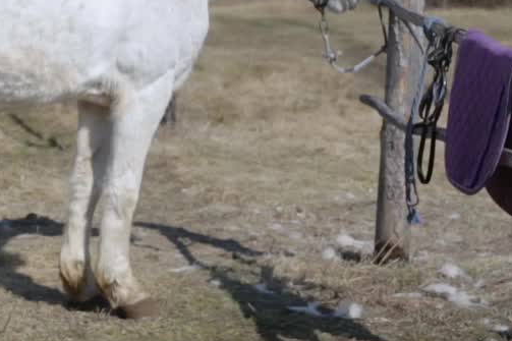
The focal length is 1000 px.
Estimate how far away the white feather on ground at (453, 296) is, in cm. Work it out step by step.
Edge pixels: (428, 284), (476, 305)
True size ≈ 23.5 cm
Size in the image = sqrt((476 - 428)^2 + (305 - 284)^2) = 52 px
Depth = focal length * true size / size in the image = 1000 * 23.5 / 52 = 451.9 cm
